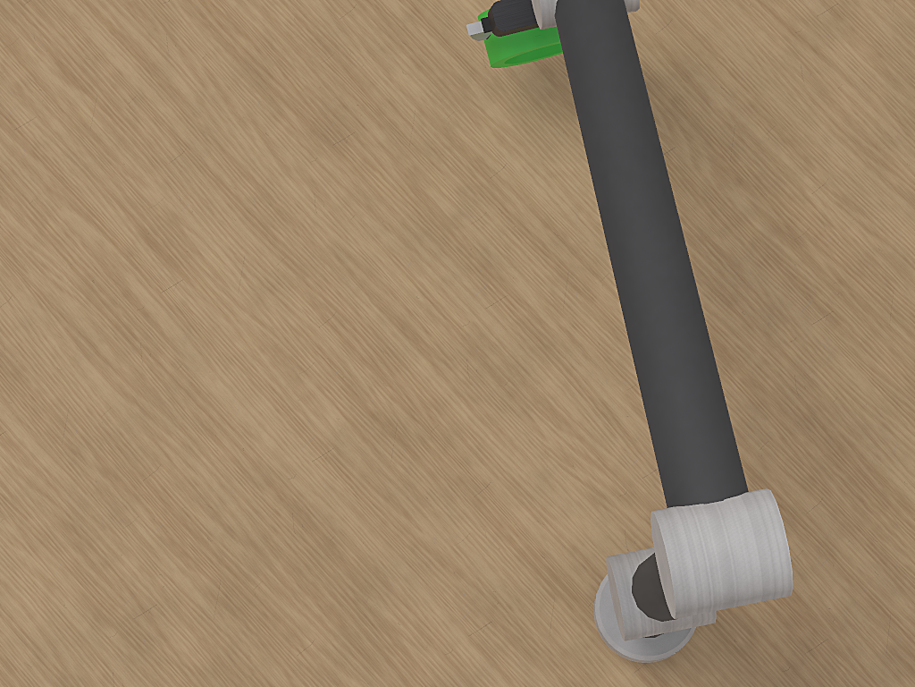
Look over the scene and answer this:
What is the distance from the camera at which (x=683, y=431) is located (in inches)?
62.63

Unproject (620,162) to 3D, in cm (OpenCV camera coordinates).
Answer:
(12.5, -13.8, 172.4)

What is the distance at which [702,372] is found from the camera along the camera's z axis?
1619mm

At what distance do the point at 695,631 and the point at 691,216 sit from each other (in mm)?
417

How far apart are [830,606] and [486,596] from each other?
1.096ft

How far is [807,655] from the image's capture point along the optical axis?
2.178 meters

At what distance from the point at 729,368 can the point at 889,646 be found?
1.023 feet

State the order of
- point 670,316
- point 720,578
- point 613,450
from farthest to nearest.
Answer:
point 613,450, point 670,316, point 720,578

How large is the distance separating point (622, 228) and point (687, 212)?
0.592 metres

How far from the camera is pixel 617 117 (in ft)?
5.730

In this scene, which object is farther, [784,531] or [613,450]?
[613,450]

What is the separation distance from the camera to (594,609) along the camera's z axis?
216.5 centimetres

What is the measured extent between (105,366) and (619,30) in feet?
2.323

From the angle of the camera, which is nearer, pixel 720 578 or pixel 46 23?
pixel 720 578

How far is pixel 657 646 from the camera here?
2146mm

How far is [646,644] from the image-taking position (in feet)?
7.043

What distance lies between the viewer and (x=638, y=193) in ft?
5.595

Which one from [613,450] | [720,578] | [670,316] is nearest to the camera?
[720,578]

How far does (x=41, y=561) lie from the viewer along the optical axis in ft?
7.226

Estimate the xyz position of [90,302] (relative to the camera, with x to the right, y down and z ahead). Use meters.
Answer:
(-0.367, -0.041, 2.259)

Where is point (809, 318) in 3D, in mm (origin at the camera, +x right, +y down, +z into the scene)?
(351, -25, 2251)

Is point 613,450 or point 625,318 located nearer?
point 625,318

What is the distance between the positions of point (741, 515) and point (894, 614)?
0.701m
